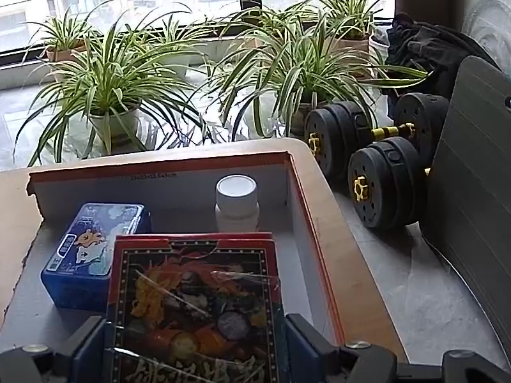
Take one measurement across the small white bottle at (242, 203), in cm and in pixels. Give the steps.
Real size ~ 2.9 cm
Edges: (216, 203), (258, 203)
Size in pixels = 258 - 216 = 42 px
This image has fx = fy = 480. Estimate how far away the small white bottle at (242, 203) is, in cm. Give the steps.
Distance from the camera = focal length * real size / size in pixels = 480 * 2.9 / 42 = 33.1 cm
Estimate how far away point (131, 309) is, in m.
0.138
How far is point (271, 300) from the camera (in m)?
0.139
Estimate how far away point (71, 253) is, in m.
0.331
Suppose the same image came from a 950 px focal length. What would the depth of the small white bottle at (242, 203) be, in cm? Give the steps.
Distance from the camera = focal length * real size / size in pixels = 950 * 2.9 / 42 = 65.6 cm
